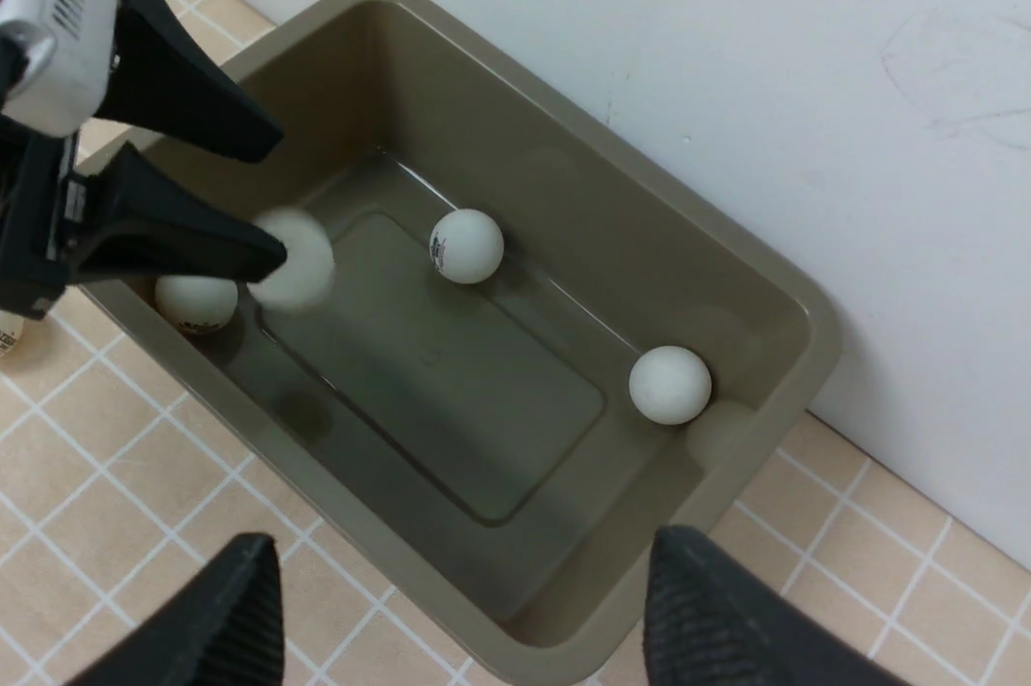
<question>How much jaw opening does the table tennis ball at (x=468, y=243) require, in centimetres? No need to be exact. Digits only.</question>
<answer>4</answer>
<question>How far is the table tennis ball at (x=468, y=243) from where the picture was taken, in centimetres? No need to be exact. Digits only.</question>
<answer>46</answer>
